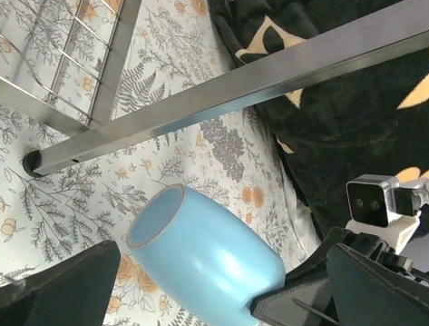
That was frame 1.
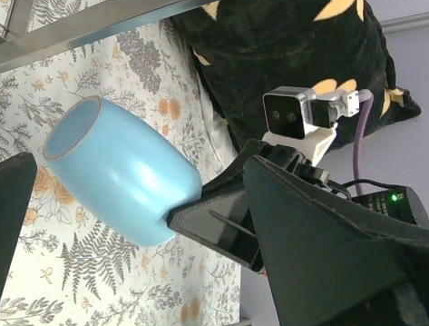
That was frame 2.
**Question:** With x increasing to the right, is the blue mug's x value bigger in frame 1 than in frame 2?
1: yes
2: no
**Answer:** 1: yes

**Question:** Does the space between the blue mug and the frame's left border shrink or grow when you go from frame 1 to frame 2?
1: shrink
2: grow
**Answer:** 1: shrink

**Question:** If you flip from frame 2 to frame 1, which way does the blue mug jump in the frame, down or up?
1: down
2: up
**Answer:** 1: down

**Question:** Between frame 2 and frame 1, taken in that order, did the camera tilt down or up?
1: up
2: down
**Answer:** 1: up

